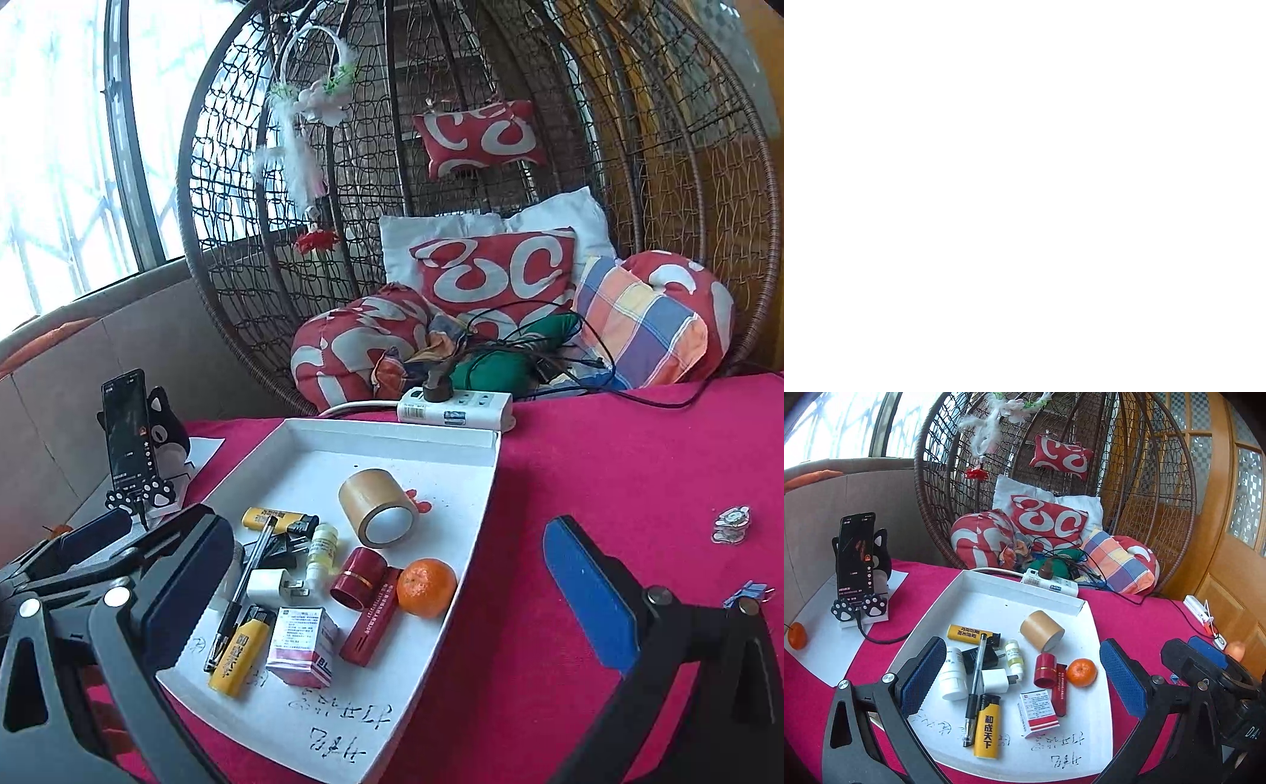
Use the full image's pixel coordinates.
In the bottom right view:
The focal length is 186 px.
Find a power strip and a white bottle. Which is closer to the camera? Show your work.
Power strip: at (1049, 582), depth ~ 40.0 cm
White bottle: at (953, 673), depth ~ 17.7 cm
Compare the depths: 17.7 < 40.0
Closer to the camera: white bottle
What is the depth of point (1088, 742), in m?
0.157
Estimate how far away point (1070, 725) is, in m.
0.177
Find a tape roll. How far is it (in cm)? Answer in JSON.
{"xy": [1042, 630], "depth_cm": 25.1}
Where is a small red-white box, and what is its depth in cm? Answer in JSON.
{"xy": [1038, 713], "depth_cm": 16.1}
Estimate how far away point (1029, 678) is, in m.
0.230
